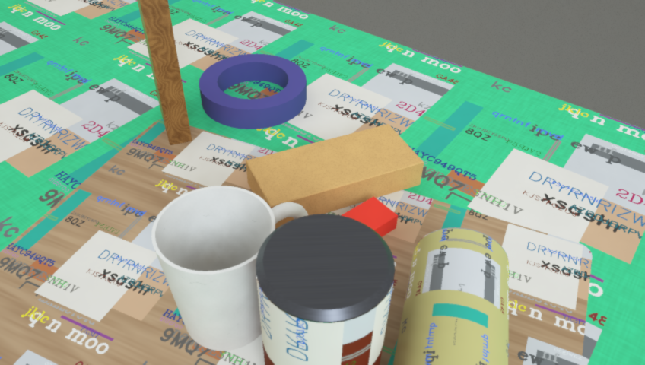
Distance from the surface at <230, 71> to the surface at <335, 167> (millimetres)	209
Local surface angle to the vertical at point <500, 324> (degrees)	41
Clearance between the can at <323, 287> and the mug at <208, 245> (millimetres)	5
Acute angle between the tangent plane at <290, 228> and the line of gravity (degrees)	90
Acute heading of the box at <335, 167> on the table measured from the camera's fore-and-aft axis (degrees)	65
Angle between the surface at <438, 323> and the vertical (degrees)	69
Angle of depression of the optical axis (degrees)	41
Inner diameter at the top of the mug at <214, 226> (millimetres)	70
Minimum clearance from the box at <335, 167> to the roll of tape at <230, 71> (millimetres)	74
